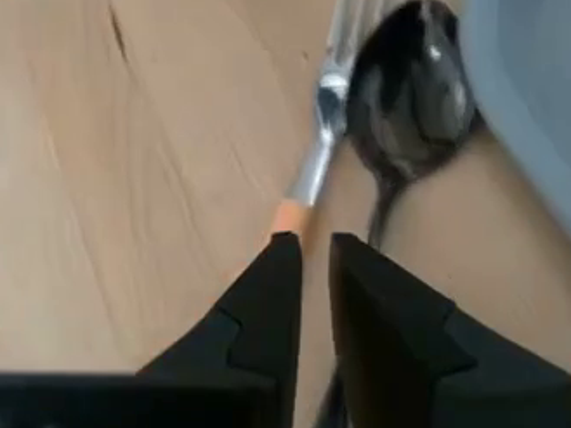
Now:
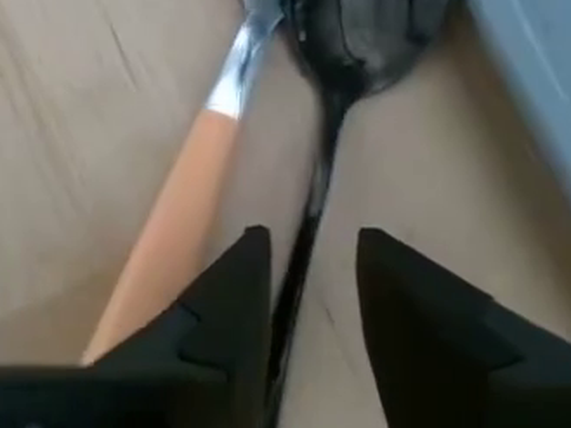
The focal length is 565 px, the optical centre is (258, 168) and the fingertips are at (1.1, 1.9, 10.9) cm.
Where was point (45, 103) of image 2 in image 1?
[191, 200]
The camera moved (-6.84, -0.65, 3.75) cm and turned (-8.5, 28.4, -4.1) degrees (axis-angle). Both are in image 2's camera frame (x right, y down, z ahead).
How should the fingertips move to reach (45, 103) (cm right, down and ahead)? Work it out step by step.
Same point in image 1: (191, 200)
Lens distortion: small
With the camera's turn undone = (191, 200) rotated by (8.5, -28.4, 4.1) degrees = (-141, 94)
Parallax in x = -141 - 45 = -186 px
Pixels from centre = -141 - 258 = -399 px
Depth = (focal length * move right - pixels from centre * move ahead) / parallax = (565 * (-6.84) - (-399) * 3.75) / (-186) = (-3864.6 - (-1496.25)) / (-186) = -2368.35 / (-186) = 12.7 cm
Right of the camera = (x - centre x) * depth / focal length = (45 - 258) * 12.7 / 565 = -4.8 cm
Down from the camera = (y - centre y) * depth / focal length = (103 - 168) * 12.7 / 565 = -1.5 cm
Offset = (right, down, depth) - fingertips = (-4.8, -1.5, 12.7) - (1.1, 1.9, 10.9) = (-5.9, -3.4, 1.8) cm
Between the fingers? no
